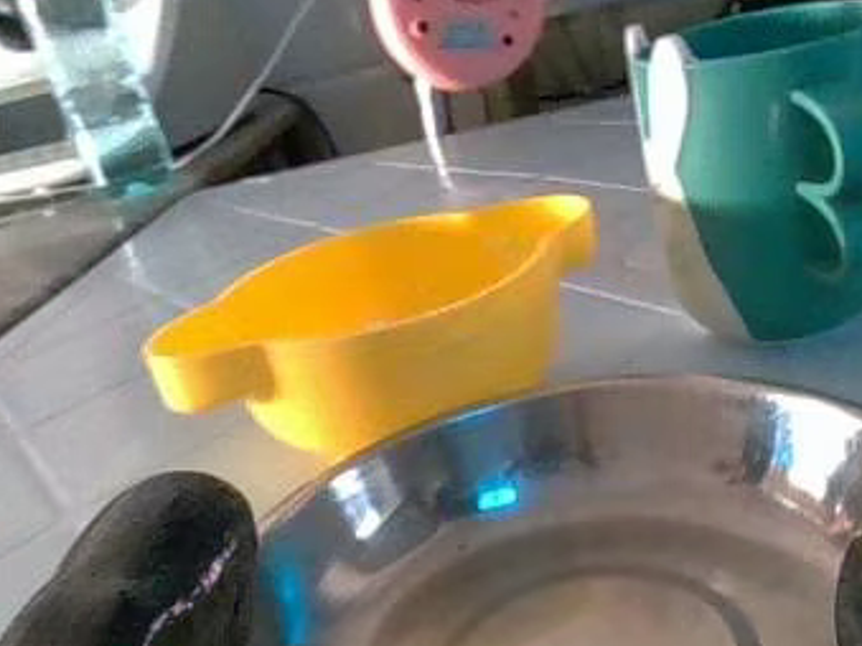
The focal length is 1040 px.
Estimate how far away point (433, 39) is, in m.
0.720
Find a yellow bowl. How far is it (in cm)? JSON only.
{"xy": [390, 342], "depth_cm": 27.6}
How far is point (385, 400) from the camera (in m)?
0.284
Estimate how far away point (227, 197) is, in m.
0.803
